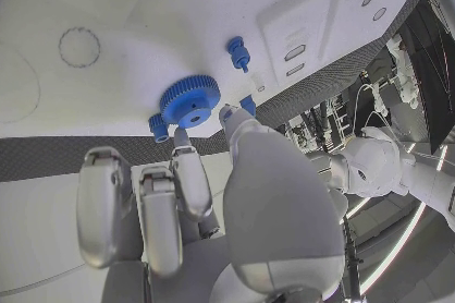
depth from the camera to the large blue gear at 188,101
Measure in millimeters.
Around 124 mm
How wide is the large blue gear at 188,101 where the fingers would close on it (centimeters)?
Around 6 cm
